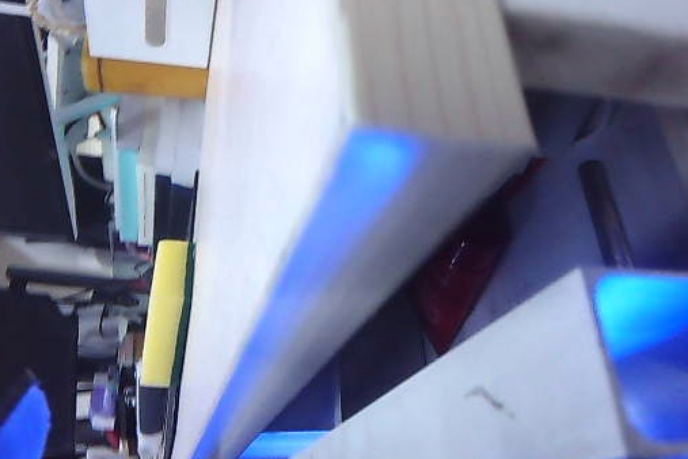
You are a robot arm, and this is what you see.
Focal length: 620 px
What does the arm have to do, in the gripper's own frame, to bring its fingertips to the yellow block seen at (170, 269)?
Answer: 0.135 metres to the left, 0.267 metres down, 0.311 metres forward
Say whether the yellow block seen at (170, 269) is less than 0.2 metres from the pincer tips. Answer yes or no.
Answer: no
